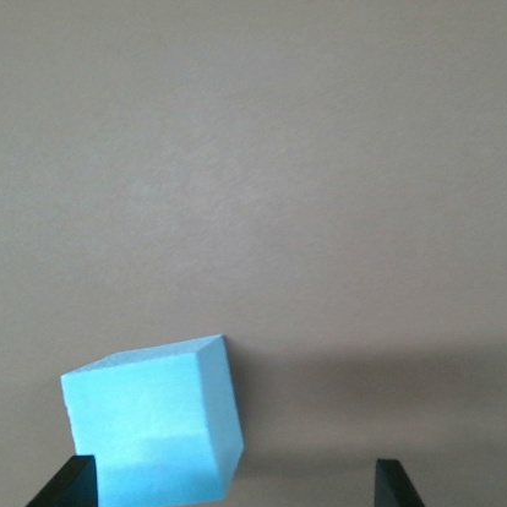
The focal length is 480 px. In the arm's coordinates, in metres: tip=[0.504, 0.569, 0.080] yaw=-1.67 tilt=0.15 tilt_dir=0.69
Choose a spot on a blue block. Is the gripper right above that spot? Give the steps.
Blue block: pixel (152, 410)
Going straight down, the gripper lands at: (266, 406)
Offset right in the picture ≈ -0.040 m
Offset up in the picture ≈ 0.012 m
Picture right, in the arm's axes = (cos(yaw), sin(yaw)) = (cos(-1.67), sin(-1.67)) = (-0.099, -0.995)
Picture up, in the arm's axes = (-sin(yaw), cos(yaw)) = (0.995, -0.099)
Move = offset right × picture right + offset up × picture up = -0.040 × (-0.099, -0.995) + 0.012 × (0.995, -0.099) = (0.016, 0.039) m
New position = tip + move = (0.504, 0.569) + (0.016, 0.039) = (0.520, 0.608) m
Distance to move = √(0.016² + 0.039²) = 0.042 m
Lined up (within 0.02 m)? 0.042 ≥ 0.02, so no
